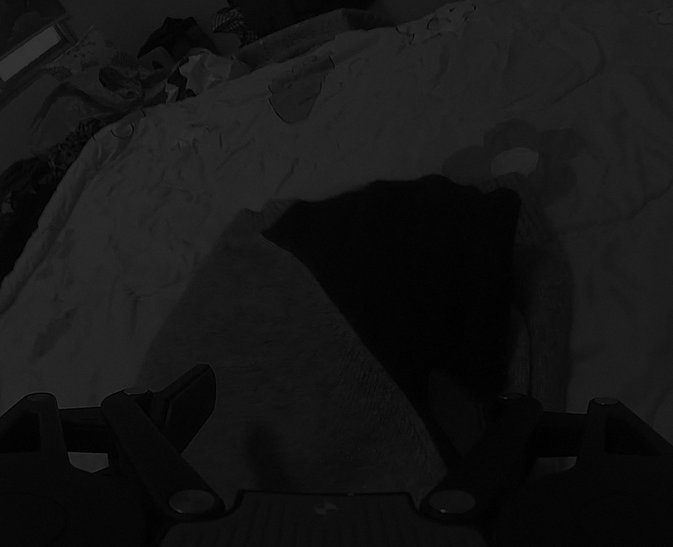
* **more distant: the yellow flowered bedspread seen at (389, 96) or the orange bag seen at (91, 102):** The orange bag.
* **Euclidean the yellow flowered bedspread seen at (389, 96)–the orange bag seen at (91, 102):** 80 cm.
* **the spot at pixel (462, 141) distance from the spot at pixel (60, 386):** 38 cm.
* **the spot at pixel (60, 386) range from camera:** 32 cm.
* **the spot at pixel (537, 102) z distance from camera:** 29 cm.
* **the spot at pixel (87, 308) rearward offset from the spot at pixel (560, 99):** 10 cm.
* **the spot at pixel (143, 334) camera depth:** 31 cm.
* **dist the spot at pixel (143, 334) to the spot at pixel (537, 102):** 34 cm.
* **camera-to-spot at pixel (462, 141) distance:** 30 cm.
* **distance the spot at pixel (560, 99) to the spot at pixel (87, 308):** 45 cm.
